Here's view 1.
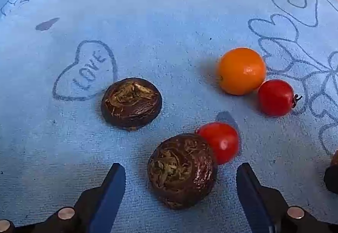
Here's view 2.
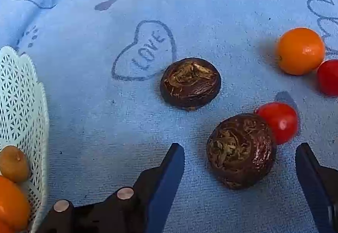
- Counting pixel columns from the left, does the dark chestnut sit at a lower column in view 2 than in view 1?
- no
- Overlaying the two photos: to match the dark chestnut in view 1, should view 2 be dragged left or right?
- left
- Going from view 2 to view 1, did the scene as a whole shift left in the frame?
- yes
